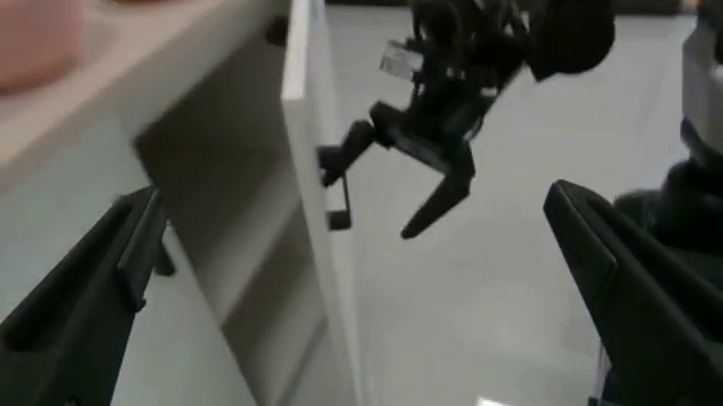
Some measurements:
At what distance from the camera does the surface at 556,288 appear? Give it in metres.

approx. 1.22 m

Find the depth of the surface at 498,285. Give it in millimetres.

approx. 1219 mm

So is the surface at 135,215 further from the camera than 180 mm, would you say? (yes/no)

no

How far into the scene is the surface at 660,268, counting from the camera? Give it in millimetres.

approx. 98 mm

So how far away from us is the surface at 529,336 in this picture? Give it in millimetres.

approx. 1115 mm

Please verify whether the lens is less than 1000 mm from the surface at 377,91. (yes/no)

no

